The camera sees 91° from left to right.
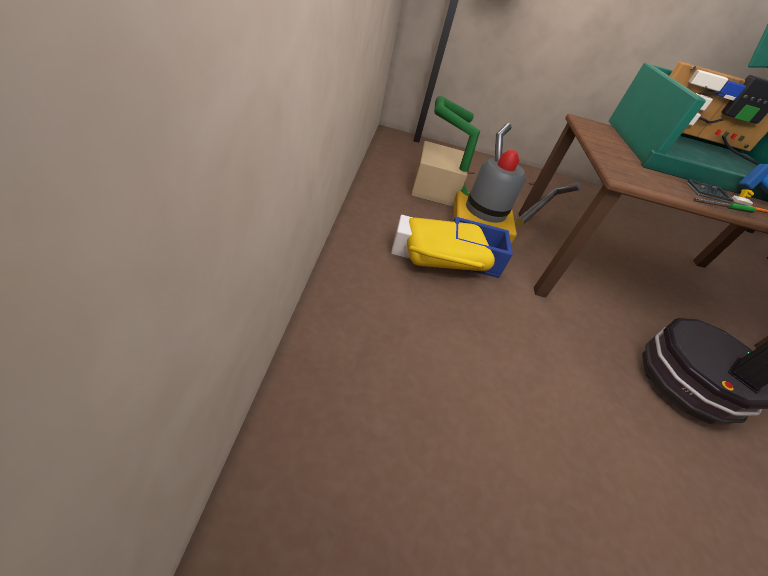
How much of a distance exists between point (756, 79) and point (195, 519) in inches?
133.73

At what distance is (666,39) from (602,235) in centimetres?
158.4

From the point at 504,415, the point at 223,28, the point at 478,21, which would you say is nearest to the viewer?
the point at 223,28

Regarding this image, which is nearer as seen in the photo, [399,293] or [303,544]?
[303,544]

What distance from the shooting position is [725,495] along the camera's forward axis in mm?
1609

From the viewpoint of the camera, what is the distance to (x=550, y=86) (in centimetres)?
326.1

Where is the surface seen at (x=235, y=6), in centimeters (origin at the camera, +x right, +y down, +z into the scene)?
(-25.2, -47.7, 63.5)

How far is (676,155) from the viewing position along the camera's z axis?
215.3cm

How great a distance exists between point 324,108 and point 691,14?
125.90 inches

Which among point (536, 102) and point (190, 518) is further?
point (536, 102)

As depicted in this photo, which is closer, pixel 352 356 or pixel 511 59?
pixel 352 356

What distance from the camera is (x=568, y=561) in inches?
51.39

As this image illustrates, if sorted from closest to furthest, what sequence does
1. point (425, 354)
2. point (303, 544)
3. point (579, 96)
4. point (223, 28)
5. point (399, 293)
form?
point (223, 28), point (303, 544), point (425, 354), point (399, 293), point (579, 96)

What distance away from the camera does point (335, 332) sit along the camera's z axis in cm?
179.7

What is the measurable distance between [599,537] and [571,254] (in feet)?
4.36

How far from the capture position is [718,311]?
2.60 m

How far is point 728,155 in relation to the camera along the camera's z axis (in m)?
2.39

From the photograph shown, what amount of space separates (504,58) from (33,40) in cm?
358.2

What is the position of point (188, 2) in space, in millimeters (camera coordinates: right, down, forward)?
(-270, -394, 517)

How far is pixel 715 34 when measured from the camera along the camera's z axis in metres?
2.86

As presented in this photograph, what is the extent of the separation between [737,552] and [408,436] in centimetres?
133.7

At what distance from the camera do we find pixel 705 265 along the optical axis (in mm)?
2979

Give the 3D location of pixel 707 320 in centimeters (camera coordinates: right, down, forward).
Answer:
(215.2, 21.6, 249.3)
